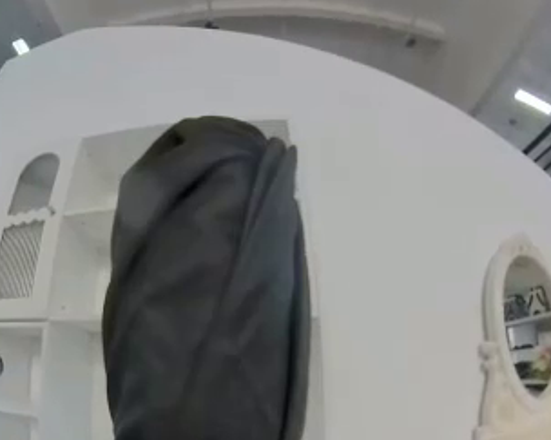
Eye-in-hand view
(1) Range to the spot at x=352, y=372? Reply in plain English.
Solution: 0.750 meters.
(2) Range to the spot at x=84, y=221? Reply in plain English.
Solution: 0.702 meters.
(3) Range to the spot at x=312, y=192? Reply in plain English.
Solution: 1.056 meters.
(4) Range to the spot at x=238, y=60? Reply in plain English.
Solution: 1.490 meters.
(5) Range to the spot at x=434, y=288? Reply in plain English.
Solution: 0.941 meters.
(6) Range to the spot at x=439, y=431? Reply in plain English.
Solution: 0.696 meters.
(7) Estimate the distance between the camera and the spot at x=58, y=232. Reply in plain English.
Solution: Depth: 0.618 meters.
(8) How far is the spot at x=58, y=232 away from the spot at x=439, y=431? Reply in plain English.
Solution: approx 1.347 meters
